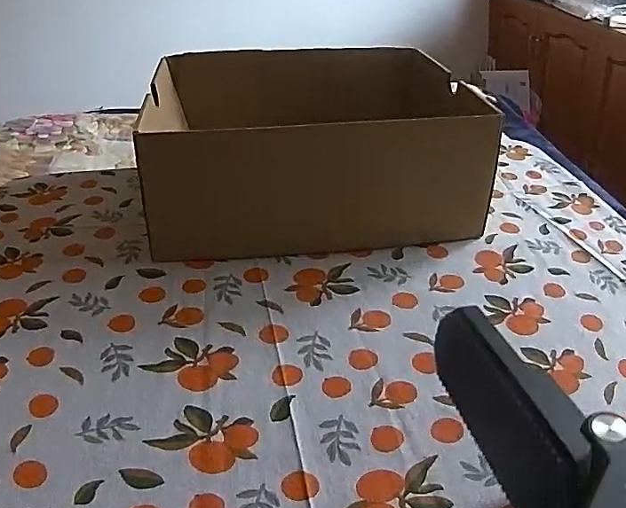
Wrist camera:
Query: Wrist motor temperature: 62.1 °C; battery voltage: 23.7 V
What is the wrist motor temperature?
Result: The wrist motor temperature is 62.1 °C.
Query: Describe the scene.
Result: An open brown cardboard box sits on a white cloth printed with orange fruit and leaves. A black gripper part reaches in from the lower right. Behind are a pale wall and brown wooden cabinets.
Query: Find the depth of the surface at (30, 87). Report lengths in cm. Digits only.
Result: 201.7
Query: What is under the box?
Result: A white cloth with a print of orange fruit and leaves is under the box.
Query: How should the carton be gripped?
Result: Gently, by a top edge.
